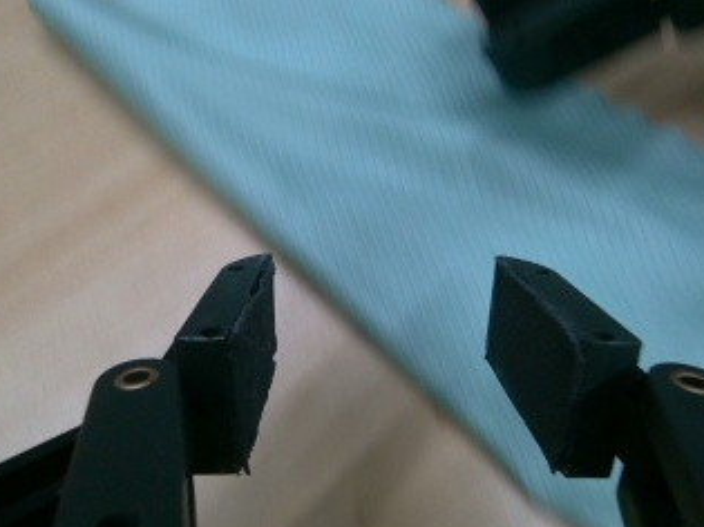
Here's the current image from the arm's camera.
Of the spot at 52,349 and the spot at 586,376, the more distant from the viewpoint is the spot at 52,349.
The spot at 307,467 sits 11.5 cm from the camera.
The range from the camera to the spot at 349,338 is 13.0 cm.
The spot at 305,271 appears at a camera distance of 13.8 cm.
